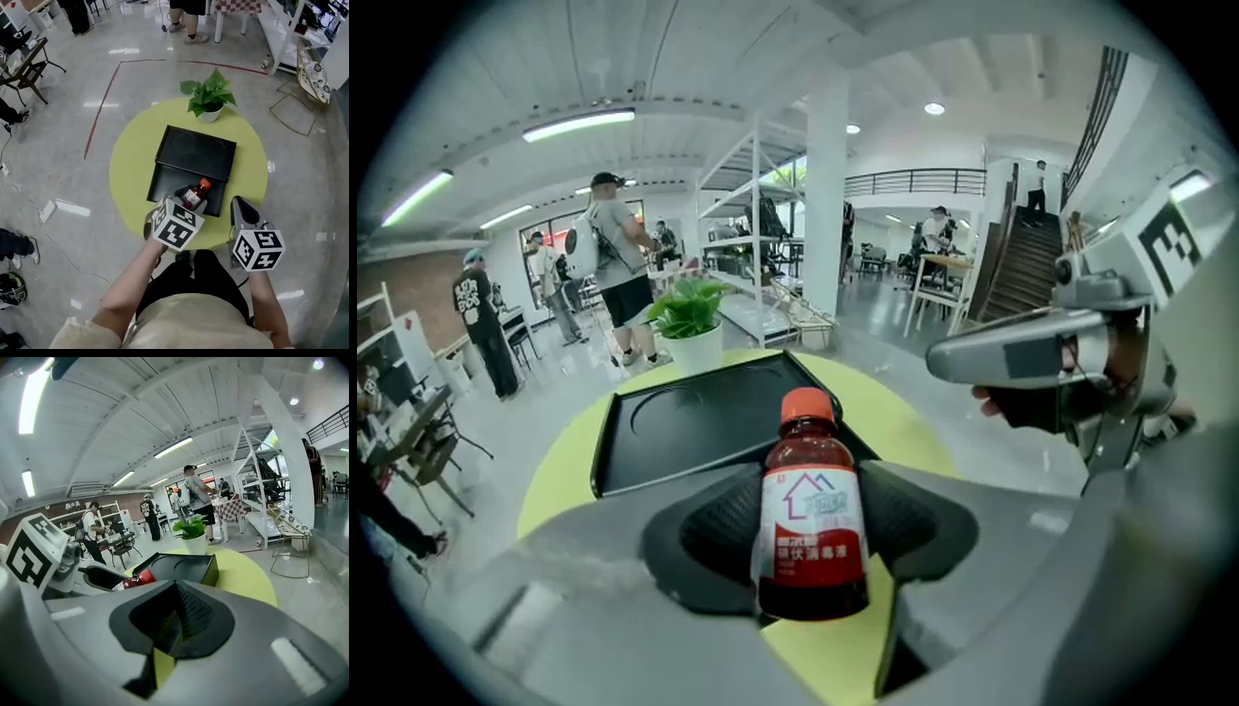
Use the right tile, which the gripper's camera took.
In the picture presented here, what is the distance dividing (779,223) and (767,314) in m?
1.019

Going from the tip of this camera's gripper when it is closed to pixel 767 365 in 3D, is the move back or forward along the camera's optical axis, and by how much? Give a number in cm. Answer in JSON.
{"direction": "forward", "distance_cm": 16.6}

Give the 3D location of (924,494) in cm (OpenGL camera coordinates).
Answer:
(4.6, -5.2, -6.4)

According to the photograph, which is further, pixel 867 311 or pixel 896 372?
pixel 867 311

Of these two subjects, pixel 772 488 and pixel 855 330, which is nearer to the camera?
pixel 772 488

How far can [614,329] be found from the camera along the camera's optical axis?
1371 mm

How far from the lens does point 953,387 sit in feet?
3.558

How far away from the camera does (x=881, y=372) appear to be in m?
1.286

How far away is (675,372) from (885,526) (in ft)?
1.307

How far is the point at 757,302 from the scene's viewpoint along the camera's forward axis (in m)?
1.647

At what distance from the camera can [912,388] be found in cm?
112.2

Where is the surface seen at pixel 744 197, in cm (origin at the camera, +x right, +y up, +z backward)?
(-51.4, 142.1, -153.2)

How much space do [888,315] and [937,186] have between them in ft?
14.763

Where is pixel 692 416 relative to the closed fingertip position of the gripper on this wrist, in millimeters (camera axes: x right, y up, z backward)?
(-122, -6, -87)

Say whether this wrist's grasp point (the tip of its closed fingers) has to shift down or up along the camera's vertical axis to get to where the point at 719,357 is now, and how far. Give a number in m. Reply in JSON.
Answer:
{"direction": "up", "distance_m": 0.055}

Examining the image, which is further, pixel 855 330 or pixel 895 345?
pixel 855 330

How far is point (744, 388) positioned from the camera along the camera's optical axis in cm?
23.5

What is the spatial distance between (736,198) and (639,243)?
93.4 cm

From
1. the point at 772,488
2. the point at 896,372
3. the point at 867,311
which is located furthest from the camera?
the point at 867,311

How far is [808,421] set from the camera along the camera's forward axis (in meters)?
0.112

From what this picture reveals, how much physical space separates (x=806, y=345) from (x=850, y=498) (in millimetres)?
1871

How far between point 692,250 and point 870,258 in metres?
4.029

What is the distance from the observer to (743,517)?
0.276ft

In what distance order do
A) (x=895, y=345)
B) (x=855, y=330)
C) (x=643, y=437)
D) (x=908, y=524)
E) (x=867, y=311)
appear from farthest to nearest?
1. (x=867, y=311)
2. (x=855, y=330)
3. (x=895, y=345)
4. (x=643, y=437)
5. (x=908, y=524)

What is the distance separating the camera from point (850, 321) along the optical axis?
203.4 centimetres

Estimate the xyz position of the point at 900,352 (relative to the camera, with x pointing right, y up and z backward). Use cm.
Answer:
(73.2, 4.7, -147.8)

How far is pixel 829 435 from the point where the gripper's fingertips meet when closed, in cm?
1.3
